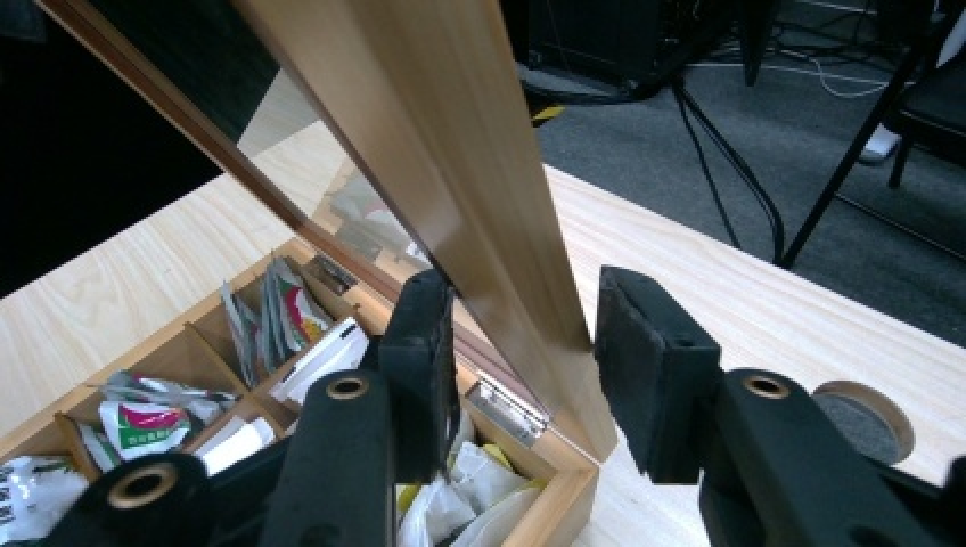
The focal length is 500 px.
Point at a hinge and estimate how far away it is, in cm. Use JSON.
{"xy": [504, 411], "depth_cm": 22.4}
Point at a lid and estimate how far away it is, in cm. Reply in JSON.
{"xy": [399, 69], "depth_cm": 5.1}
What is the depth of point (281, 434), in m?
0.235
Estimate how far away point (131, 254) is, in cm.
43.7
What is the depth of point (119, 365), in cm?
26.1
